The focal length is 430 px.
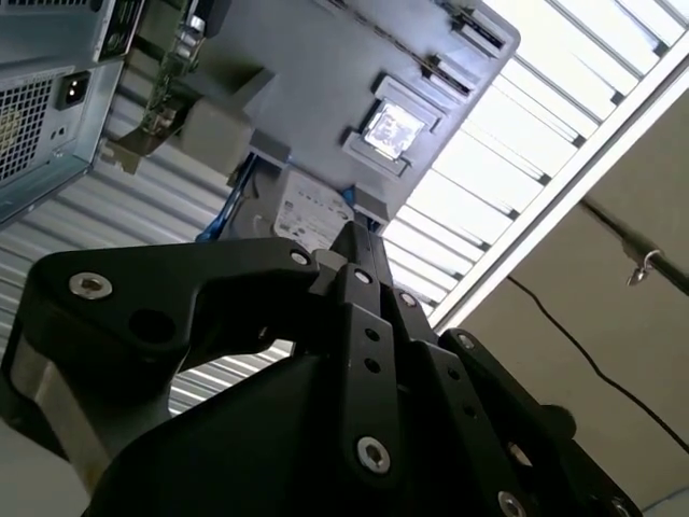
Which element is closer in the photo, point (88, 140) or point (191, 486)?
point (191, 486)

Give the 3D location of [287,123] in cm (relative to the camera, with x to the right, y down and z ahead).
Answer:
(-4.4, -10.6, 33.4)

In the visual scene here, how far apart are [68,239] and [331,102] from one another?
0.278 meters

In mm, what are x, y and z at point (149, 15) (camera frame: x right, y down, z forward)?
(-139, -173, 301)

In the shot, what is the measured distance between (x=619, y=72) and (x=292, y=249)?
13.29 inches

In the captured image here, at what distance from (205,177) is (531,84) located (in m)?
0.275

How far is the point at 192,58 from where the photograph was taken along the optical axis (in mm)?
263

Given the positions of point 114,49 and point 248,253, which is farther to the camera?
point 114,49

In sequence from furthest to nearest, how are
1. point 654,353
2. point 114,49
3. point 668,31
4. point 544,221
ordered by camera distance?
point 654,353, point 544,221, point 668,31, point 114,49

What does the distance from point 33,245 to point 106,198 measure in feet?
0.310

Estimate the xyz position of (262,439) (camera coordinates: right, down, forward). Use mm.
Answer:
(-12, 27, 64)

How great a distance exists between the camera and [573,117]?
341 mm

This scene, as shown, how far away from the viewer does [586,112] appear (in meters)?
0.339

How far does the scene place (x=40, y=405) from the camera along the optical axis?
7.2 cm

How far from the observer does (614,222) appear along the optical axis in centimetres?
57.3

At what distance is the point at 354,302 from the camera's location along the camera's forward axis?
0.343 feet

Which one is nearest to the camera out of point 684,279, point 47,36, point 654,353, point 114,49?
point 47,36

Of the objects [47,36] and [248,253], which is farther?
[47,36]

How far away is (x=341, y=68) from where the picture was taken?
31.3 cm

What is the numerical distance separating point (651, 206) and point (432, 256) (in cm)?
72.3

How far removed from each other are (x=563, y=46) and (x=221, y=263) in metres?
0.331

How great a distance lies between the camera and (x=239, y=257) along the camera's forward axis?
98 millimetres

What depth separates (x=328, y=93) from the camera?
1.057 feet
